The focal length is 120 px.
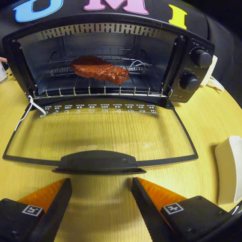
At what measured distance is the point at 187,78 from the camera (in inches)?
6.89

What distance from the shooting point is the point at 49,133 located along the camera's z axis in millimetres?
180

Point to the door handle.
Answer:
[98, 161]

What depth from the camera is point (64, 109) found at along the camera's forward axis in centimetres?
21.4

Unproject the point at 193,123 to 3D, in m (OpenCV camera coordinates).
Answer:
(0.161, 0.003, 0.237)

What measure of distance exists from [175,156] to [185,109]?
5.48 inches

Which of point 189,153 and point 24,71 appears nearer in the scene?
point 24,71

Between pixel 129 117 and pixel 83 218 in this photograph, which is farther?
pixel 129 117

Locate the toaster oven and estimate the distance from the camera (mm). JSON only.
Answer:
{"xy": [186, 66], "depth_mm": 159}

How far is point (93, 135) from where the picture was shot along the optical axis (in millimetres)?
190

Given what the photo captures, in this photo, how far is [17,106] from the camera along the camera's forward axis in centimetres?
21.3

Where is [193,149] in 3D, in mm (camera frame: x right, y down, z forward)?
(137, 56, 194)

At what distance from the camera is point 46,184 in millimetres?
130

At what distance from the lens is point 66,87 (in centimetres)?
20.5

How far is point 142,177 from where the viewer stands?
0.513 feet

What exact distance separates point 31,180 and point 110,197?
0.123m

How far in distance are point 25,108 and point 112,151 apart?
203 millimetres

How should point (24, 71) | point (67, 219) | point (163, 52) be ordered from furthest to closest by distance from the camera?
point (163, 52) → point (24, 71) → point (67, 219)

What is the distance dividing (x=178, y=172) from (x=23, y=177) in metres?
0.246
